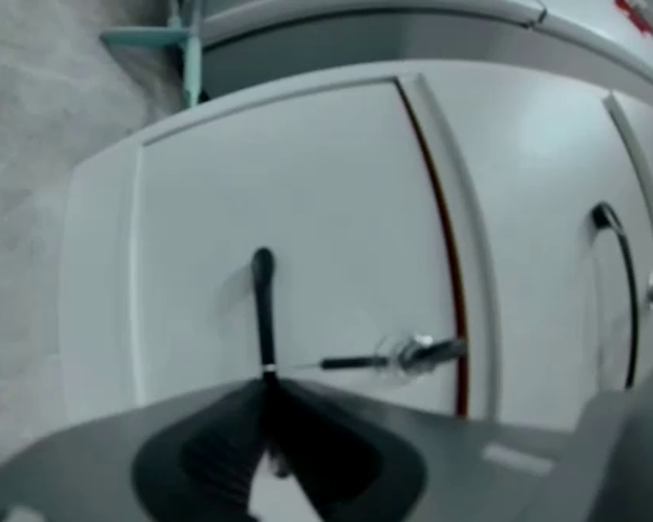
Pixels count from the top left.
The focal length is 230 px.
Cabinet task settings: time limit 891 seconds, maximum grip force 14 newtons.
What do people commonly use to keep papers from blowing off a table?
a paperweight
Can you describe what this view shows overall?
A gripper's dark fingers reach toward white cabinet fronts seen through a wide, distorted lens. One panel has a dark gap along its edge, and dark handles or fittings stick out from the fronts. A grey floor and a pale green object are visible at the upper left.
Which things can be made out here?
white cabinet fronts, dark handles, gripper fingers, grey floor, pale green object
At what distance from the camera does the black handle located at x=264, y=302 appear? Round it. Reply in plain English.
10 centimetres.
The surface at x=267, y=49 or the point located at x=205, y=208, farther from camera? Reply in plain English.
Looks like the surface at x=267, y=49.
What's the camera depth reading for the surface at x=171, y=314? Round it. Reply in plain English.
Around 10 centimetres.
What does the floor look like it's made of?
It looks like grey stone, tile or concrete.
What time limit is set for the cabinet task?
891 seconds
